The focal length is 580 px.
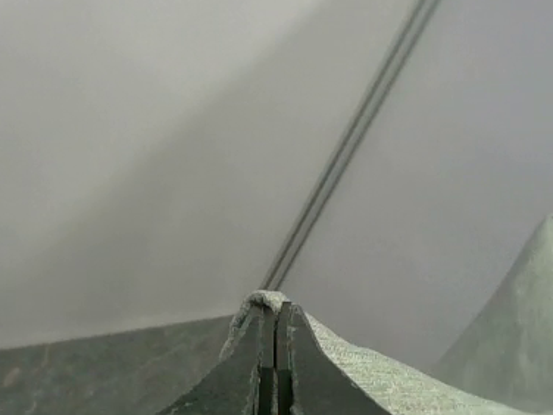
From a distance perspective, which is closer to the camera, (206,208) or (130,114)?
(130,114)

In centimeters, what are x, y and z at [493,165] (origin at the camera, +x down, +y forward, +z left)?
(-6.3, 87.8, -33.0)

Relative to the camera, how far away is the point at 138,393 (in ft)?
2.77

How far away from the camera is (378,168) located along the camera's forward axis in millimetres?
1016

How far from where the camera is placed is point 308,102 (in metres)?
0.94

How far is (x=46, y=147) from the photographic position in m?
0.69

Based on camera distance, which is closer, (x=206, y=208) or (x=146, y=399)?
(x=146, y=399)

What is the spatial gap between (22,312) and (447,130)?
69.9cm

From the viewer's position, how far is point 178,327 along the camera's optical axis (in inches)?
40.40

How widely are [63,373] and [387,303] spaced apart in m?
0.53

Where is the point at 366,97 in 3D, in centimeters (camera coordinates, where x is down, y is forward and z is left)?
(-19.1, 102.3, -15.8)

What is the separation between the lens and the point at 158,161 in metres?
0.81

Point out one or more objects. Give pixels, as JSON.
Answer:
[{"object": "cloth", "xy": [393, 386]}]

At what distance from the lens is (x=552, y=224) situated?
0.48 m

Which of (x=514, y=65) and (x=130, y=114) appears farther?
(x=514, y=65)

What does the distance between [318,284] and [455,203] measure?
30.8cm

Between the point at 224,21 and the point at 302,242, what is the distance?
0.49 m

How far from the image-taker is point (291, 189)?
1046 mm
